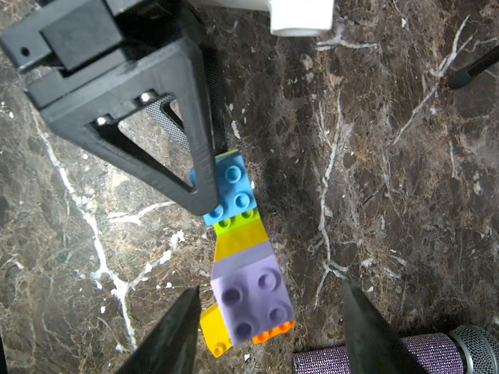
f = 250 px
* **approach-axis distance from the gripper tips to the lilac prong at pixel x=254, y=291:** 18 millimeters.
